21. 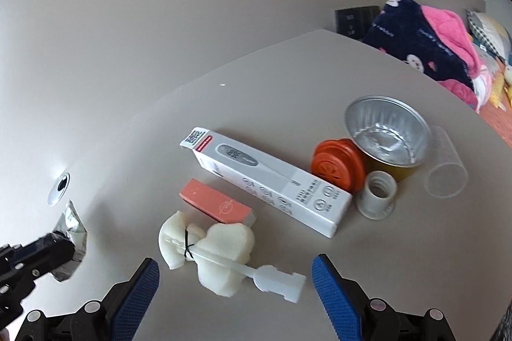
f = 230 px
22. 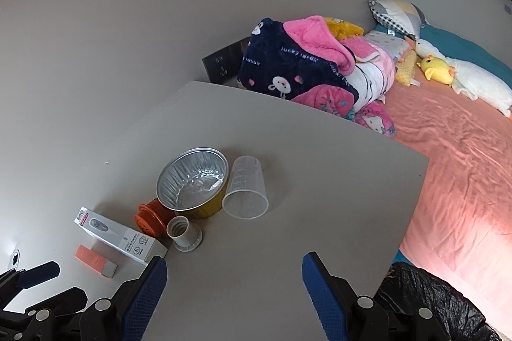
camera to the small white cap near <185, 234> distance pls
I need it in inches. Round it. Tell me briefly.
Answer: Approximately 8 inches.
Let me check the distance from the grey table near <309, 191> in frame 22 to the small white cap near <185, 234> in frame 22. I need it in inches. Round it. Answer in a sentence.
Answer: They're about 5 inches apart.
